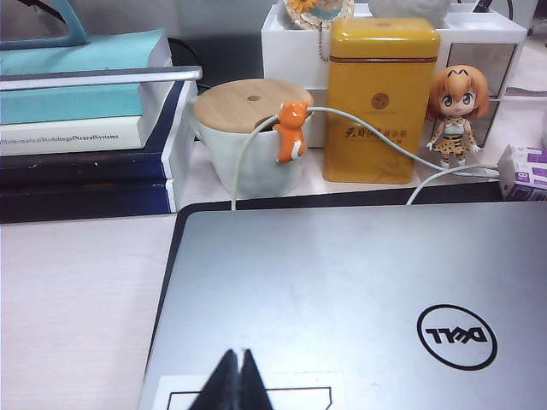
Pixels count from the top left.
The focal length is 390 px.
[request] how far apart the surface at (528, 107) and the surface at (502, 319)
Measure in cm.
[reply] Roughly 39.3 centimeters.
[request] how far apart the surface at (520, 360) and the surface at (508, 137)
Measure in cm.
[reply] Roughly 31.5 centimeters.
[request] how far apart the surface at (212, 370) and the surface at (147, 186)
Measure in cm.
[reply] Roughly 18.1 centimeters.
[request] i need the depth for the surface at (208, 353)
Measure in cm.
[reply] The camera is 20.1 centimeters from the surface at (208, 353).
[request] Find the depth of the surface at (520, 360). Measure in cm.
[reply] It's 19.3 centimeters away.
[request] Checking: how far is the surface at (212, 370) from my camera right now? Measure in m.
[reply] Somewhere near 0.194 meters.
